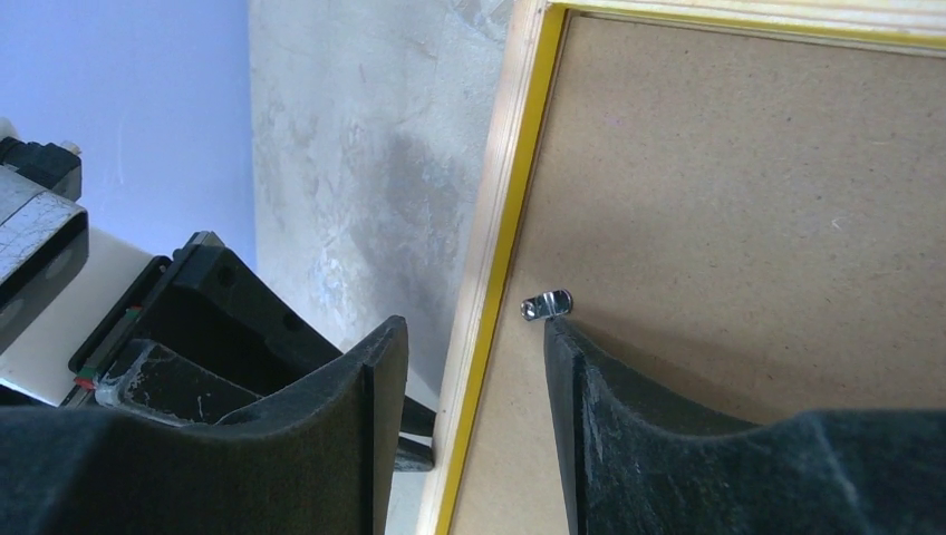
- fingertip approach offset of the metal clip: 0.8 centimetres.
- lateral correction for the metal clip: Right.
